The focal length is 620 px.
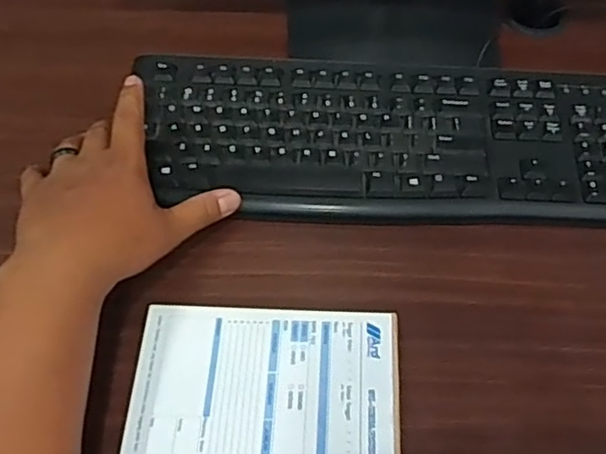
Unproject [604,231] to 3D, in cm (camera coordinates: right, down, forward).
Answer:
(22.6, 0.3, 45.4)

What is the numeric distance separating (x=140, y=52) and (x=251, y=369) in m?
0.321

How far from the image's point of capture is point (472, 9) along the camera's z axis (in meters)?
0.571

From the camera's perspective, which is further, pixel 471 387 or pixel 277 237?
pixel 277 237

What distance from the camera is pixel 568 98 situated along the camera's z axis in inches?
20.01

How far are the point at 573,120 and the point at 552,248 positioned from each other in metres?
0.120

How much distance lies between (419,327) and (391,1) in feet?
1.048

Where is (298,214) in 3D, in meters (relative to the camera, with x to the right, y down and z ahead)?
(-0.003, -0.009, 0.467)

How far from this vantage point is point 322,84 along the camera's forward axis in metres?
0.518

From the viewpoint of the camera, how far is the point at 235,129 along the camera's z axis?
1.626 feet

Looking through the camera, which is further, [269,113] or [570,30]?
[570,30]

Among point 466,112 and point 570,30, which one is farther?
point 570,30

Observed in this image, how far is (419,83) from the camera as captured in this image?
521 millimetres

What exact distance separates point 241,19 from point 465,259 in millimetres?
313

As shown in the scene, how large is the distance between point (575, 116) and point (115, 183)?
359mm

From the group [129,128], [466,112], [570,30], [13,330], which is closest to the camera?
[13,330]

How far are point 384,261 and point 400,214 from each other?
4.0cm

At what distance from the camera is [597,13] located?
0.598m

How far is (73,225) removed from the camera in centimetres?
37.8

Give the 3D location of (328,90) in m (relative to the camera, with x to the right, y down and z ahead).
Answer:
(0.022, -0.111, 0.515)

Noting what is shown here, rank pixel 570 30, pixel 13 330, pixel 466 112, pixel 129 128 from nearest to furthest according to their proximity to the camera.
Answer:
pixel 13 330, pixel 129 128, pixel 466 112, pixel 570 30

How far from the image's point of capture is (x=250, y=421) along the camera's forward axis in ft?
1.260

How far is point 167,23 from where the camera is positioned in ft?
1.954
